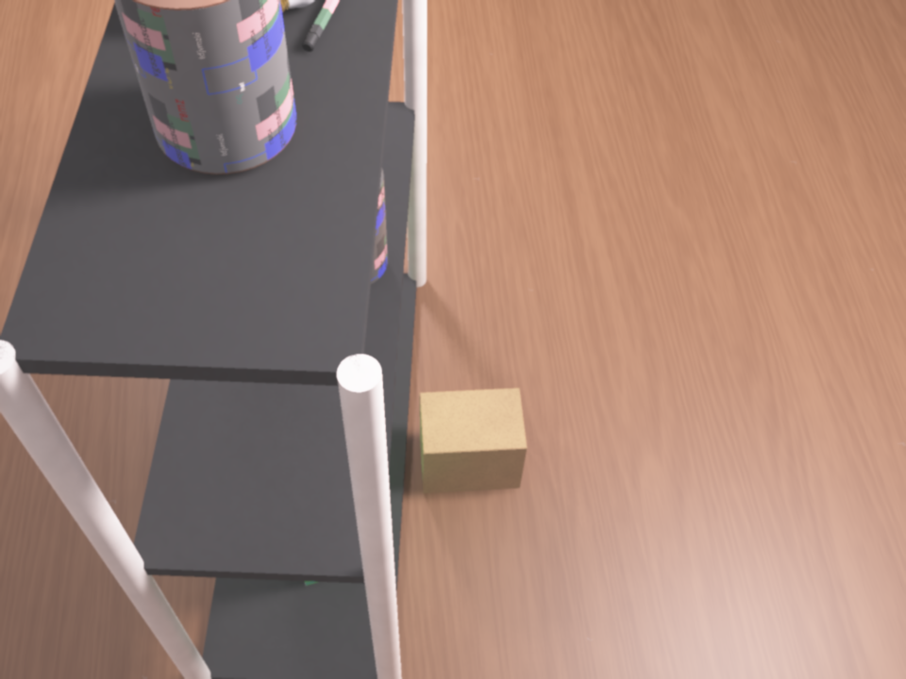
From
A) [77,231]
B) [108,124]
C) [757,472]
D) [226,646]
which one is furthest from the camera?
[757,472]

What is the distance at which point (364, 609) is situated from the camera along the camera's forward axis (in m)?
0.912

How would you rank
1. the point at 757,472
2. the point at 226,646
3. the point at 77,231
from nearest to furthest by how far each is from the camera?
the point at 77,231 → the point at 226,646 → the point at 757,472

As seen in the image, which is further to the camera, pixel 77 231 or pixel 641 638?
pixel 641 638

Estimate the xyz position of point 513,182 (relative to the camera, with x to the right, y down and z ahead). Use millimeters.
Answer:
(74, -190, 1224)

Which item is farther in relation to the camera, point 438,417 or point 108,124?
point 438,417

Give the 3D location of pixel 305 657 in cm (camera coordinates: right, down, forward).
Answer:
(-12.9, 27.9, 88.7)

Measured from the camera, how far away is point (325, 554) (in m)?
0.675

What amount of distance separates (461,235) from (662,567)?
444 mm

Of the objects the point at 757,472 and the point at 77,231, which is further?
the point at 757,472

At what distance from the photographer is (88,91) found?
0.555 m

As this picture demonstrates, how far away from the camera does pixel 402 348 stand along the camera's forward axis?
1071 mm

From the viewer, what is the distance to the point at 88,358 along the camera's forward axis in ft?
1.502

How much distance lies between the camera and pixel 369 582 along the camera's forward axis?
0.651 meters

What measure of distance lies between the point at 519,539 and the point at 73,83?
0.830 m

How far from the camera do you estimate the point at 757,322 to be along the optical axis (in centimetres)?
111.6

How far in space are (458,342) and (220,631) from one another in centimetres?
38.4

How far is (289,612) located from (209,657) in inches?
3.06

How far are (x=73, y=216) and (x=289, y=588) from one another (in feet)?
1.668

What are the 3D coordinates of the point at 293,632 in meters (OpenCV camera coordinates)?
(-0.142, 0.260, 0.899)

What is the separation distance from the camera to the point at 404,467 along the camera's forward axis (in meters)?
0.993

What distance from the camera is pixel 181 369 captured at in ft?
1.506

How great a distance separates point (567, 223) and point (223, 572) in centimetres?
66.3
